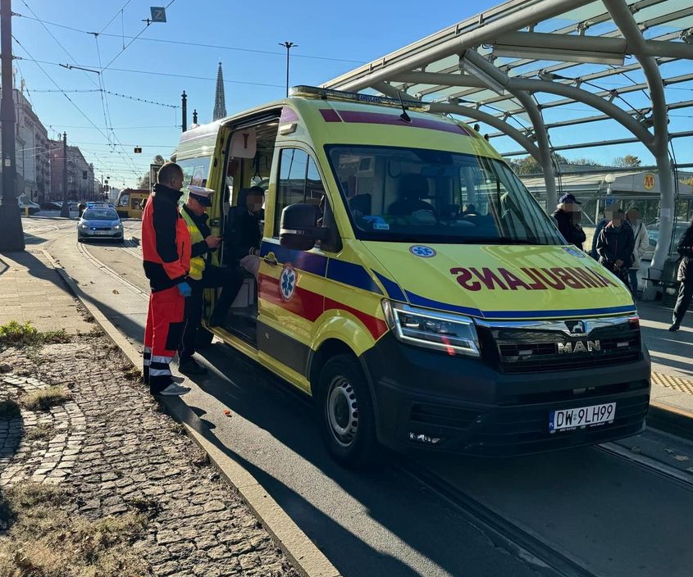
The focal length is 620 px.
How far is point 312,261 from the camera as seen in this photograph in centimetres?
462

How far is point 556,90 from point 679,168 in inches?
118

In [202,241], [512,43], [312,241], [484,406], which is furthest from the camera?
[512,43]

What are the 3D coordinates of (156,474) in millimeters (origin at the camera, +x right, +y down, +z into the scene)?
(-1240, 1214, 4026)

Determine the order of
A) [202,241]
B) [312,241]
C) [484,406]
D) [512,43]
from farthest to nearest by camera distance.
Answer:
[512,43] → [202,241] → [312,241] → [484,406]

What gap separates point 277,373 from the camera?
5220 mm

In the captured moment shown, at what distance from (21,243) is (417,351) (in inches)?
697

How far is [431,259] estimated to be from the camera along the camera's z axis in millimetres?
4003

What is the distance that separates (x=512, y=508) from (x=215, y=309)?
4033 mm

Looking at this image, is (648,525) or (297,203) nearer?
(648,525)

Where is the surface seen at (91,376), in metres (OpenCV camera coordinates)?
(-2.55, 0.88, 6.17)

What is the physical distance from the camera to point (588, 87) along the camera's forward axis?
1285 cm

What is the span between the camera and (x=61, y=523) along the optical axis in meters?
3.35

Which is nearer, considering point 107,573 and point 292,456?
point 107,573

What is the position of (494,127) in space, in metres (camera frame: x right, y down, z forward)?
(3.47, -3.78, 14.43)

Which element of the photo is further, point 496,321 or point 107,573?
point 496,321

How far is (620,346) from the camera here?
13.0ft

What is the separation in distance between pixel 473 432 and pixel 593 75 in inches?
431

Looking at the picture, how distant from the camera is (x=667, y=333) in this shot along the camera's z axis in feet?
30.1

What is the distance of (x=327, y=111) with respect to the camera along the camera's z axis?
4976mm

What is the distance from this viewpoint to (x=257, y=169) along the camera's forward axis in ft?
26.1

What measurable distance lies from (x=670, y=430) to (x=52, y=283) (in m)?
11.4

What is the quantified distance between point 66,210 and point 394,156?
59556 millimetres
